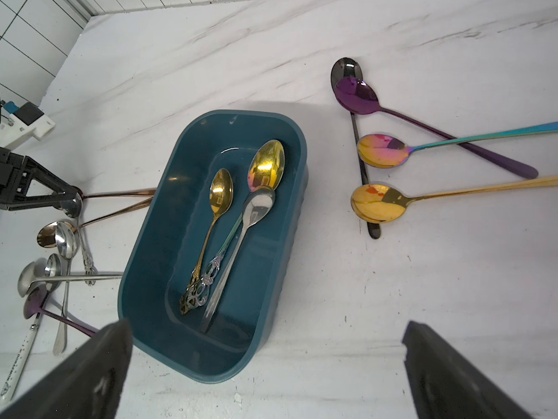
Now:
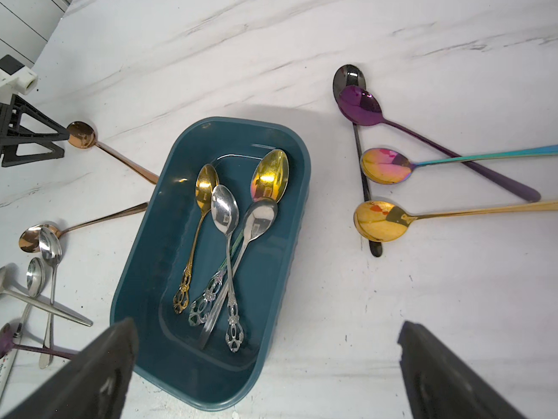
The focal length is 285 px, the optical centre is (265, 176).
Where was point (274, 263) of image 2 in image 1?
[275, 249]
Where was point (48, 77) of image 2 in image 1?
[67, 88]
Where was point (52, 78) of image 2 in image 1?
[71, 89]
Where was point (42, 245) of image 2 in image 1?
[58, 239]
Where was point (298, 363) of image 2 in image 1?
[298, 344]
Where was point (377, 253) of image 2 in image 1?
[375, 235]
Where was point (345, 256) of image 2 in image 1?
[344, 240]
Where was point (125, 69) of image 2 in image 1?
[137, 76]
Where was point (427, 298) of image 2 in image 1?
[425, 277]
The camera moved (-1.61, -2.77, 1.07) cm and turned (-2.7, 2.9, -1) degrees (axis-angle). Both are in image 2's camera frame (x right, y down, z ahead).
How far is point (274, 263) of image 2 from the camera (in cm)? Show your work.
Same point in image 1: (275, 249)
Lens distortion: small, but non-square pixels can throw off triangulation
Estimated depth ≈ 31.1 cm
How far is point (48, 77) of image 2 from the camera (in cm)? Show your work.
Same point in image 1: (67, 88)
Lens distortion: small, but non-square pixels can throw off triangulation
Estimated depth ≈ 57.7 cm
